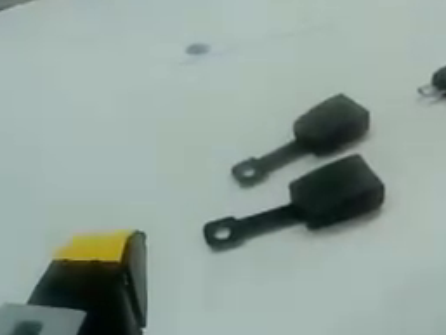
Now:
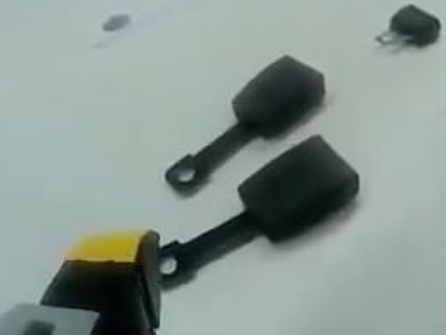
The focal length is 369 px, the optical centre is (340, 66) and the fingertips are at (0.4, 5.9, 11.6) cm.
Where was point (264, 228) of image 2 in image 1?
[305, 218]
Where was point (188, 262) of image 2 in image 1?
[239, 234]
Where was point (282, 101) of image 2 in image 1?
[333, 128]
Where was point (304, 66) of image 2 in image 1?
[354, 104]
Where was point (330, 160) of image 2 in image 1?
[364, 173]
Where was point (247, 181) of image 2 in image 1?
[296, 181]
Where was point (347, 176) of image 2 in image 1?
[376, 186]
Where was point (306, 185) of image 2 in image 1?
[343, 189]
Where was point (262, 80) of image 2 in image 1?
[319, 111]
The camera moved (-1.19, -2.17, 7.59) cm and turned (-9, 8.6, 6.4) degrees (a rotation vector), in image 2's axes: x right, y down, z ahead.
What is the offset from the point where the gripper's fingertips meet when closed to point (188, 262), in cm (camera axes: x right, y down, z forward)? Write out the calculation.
Same point in image 1: (239, 234)
Lens distortion: too large to triangulate
Estimated depth ≈ 19.9 cm
Right of the camera ≈ -9.8 cm
Down from the camera ≈ 12.6 cm
Offset = (right, down, depth) - fingertips = (-9.8, 12.6, 19.9) - (0.4, 5.9, 11.6) = (-10.2, 6.7, 8.3) cm
If I closed now, would that point be between the fingertips? no
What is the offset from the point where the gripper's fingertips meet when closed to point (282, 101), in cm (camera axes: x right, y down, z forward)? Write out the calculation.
Same point in image 1: (333, 128)
Lens distortion: small
Without the rotation = (333, 128) rotated by (9, -8.6, -6.4) degrees = (281, 73)
Parallax in y = 73 - 101 = -28 px
Pixels from centre = 73 - 66 = 7 px
Depth = (focal length × move down - pixels from centre × move ahead) / parallax = (369 × (-2.17) - 7 × 7.59) / (-28) = (-800.73 - 53.13) / (-28) = -853.86 / (-28) = 30.5 cm
Right of the camera = (x - centre x) × depth / focal length = (282 - 340) × 30.5 / 369 = -4.8 cm
Down from the camera = (y - centre y) × depth / focal length = (101 - 66) × 30.5 / 369 = 2.9 cm
Offset = (right, down, depth) - fingertips = (-4.8, 2.9, 30.5) - (0.4, 5.9, 11.6) = (-5.2, -3.0, 18.9) cm
If I closed now, would that point be between the fingertips? no
